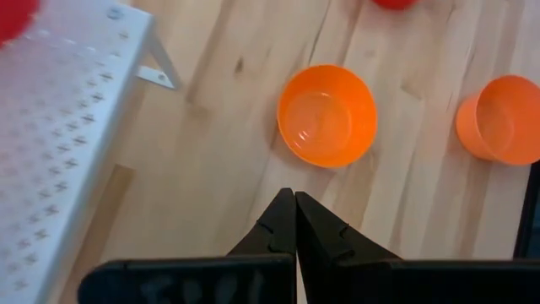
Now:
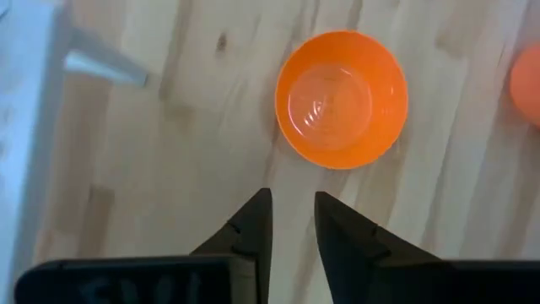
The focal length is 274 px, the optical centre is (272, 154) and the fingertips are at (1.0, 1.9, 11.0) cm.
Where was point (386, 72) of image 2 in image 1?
[362, 100]
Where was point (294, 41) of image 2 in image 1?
[295, 71]
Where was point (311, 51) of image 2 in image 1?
[307, 77]
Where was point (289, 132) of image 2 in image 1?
[287, 137]
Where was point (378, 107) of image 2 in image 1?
[355, 126]
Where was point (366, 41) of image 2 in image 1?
[349, 75]
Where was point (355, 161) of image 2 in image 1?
[336, 162]
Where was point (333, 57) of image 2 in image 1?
[323, 84]
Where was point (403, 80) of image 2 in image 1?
[374, 105]
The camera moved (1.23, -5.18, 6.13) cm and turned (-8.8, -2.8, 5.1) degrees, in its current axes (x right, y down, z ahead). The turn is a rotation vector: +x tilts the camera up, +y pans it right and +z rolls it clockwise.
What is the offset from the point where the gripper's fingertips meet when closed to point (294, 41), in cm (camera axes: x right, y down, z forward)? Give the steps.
Same point in image 1: (295, 71)
Lens distortion: small
Without the rotation = (295, 71) rotated by (8.8, 2.8, -5.1) degrees = (300, 19)
Shift in y = 19 - 41 = -22 px
Pixels from centre = 19 - 154 = -135 px
Depth = (focal length * move down - pixels from centre * move ahead) / shift = (274 * (-5.18) - (-135) * 6.13) / (-22) = (-1419.32 - (-827.55)) / (-22) = -591.77 / (-22) = 26.9 cm
Right of the camera = (x - centre x) * depth / focal length = (294 - 272) * 26.9 / 274 = 2.2 cm
Down from the camera = (y - centre y) * depth / focal length = (41 - 154) * 26.9 / 274 = -11.1 cm
From the fingertips = (right, down, depth) - fingertips = (2.2, -11.1, 26.9) - (1.0, 1.9, 11.0) = (1.2, -13.0, 15.9) cm
Between the fingers? no
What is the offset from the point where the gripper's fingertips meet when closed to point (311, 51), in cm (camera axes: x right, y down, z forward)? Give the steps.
Same point in image 1: (307, 77)
Lens distortion: small
Without the rotation = (307, 77) rotated by (8.8, 2.8, -5.1) degrees = (314, 25)
Shift in y = 25 - 51 = -26 px
Pixels from centre = 25 - 154 = -129 px
Depth = (focal length * move down - pixels from centre * move ahead) / shift = (274 * (-5.18) - (-129) * 6.13) / (-26) = (-1419.32 - (-790.77)) / (-26) = -628.55 / (-26) = 24.2 cm
Right of the camera = (x - centre x) * depth / focal length = (311 - 272) * 24.2 / 274 = 3.4 cm
Down from the camera = (y - centre y) * depth / focal length = (51 - 154) * 24.2 / 274 = -9.1 cm
From the fingertips = (right, down, depth) - fingertips = (3.4, -9.1, 24.2) - (1.0, 1.9, 11.0) = (2.4, -11.0, 13.2) cm
Between the fingers? no
